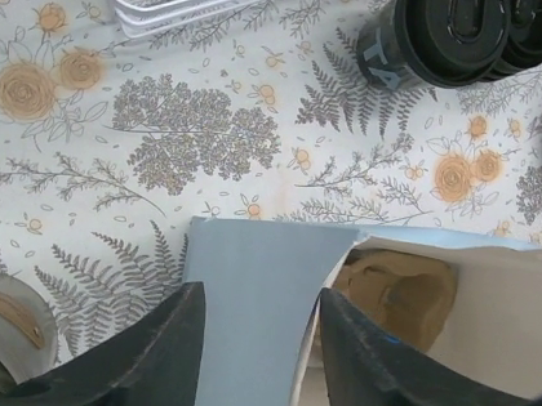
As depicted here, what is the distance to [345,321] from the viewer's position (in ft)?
0.36

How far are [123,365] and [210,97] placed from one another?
33.4cm

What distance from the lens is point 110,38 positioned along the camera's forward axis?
1.227ft

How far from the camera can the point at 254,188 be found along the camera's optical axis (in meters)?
0.41

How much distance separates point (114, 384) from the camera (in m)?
0.07

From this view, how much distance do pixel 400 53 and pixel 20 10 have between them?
0.872 ft

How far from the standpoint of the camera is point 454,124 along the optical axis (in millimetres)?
476

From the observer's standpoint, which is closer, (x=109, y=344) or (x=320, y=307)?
(x=109, y=344)

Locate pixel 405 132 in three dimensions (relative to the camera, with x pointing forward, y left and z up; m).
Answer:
(0.458, -0.120, 0.063)

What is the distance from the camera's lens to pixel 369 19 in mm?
418

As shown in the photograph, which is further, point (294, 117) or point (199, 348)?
point (294, 117)

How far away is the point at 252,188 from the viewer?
0.41 m

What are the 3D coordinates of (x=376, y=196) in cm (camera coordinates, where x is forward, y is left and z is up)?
(44.8, -9.2, 0.5)

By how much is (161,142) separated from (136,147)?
20mm

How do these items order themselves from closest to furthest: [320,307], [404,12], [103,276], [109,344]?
1. [109,344]
2. [320,307]
3. [404,12]
4. [103,276]

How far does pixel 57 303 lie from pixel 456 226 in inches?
13.89

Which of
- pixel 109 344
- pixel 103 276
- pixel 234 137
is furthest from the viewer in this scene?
pixel 234 137

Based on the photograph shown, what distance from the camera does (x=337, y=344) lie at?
107 millimetres

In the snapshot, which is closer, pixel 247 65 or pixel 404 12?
pixel 404 12

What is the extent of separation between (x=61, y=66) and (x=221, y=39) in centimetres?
12.1

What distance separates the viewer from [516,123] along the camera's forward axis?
0.50 meters

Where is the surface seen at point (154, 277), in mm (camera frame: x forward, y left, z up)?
(384, 89, -57)

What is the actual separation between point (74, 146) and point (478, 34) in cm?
29.3
